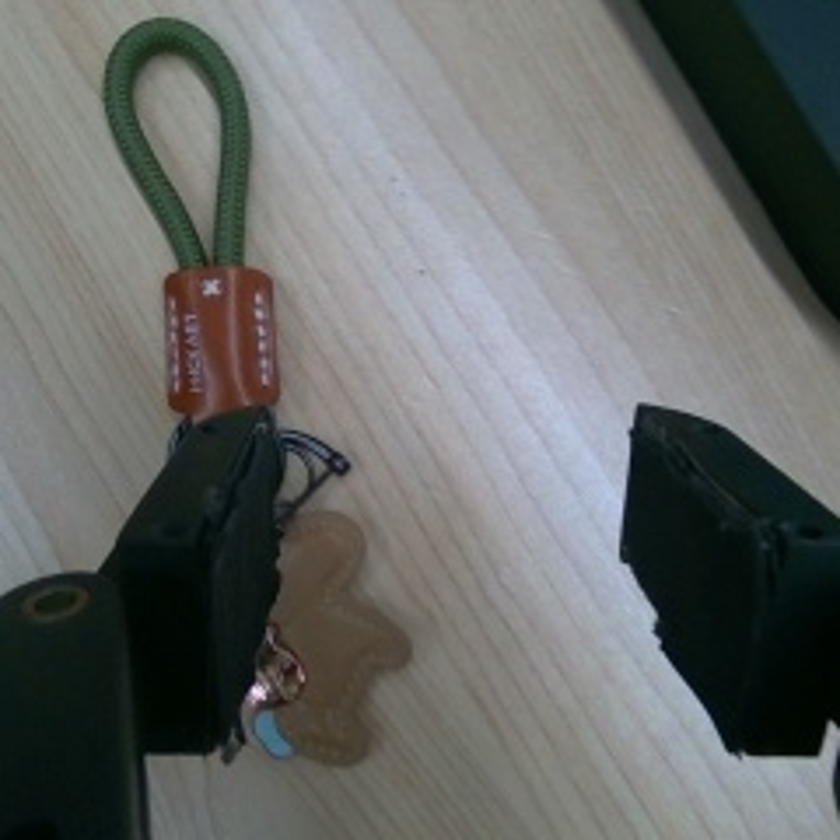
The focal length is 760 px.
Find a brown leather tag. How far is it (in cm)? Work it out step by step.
Pixel: (222, 295)
Edges: (170, 344), (275, 340)
Size in pixels = sqrt((275 - 170)^2 + (344 - 340)^2) = 105 px
True size: about 2.4 cm
Depth = focal length * true size / size in pixels = 760 * 2.4 / 105 = 17.4 cm
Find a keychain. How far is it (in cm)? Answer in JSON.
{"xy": [330, 645], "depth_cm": 17.4}
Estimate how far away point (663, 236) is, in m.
0.19
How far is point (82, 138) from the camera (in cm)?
18.7
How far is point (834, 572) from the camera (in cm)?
6.9
